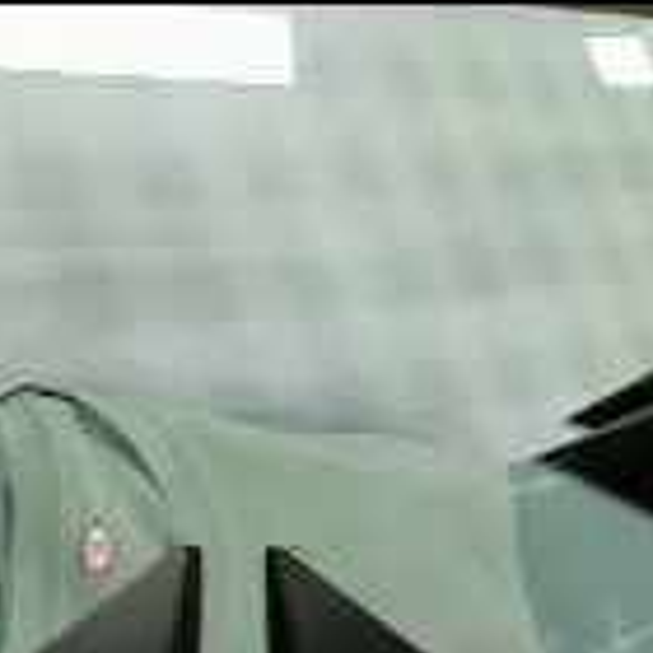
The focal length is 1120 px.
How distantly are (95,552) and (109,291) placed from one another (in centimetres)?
14.7

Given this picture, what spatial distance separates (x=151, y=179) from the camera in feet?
2.158

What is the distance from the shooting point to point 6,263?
1.906 feet

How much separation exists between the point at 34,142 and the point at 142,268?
91mm

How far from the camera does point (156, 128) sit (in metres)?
0.675

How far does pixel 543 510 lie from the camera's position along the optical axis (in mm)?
748

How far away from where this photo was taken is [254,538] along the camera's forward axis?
23.71 inches

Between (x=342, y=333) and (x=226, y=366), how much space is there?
0.093 meters

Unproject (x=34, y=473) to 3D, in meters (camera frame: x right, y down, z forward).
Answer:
(-0.144, 0.073, 0.545)

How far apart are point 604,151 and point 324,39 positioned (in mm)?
280

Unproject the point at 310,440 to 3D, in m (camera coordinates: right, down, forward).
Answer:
(-0.009, 0.067, 0.653)

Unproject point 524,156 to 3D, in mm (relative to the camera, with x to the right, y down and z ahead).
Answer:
(150, -129, 877)

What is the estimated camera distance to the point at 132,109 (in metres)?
0.669

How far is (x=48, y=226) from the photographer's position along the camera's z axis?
1.985ft

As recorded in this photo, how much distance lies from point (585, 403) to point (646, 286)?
149 millimetres

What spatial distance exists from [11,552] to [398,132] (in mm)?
421

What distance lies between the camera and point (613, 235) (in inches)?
35.76

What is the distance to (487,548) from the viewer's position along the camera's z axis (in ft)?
2.311
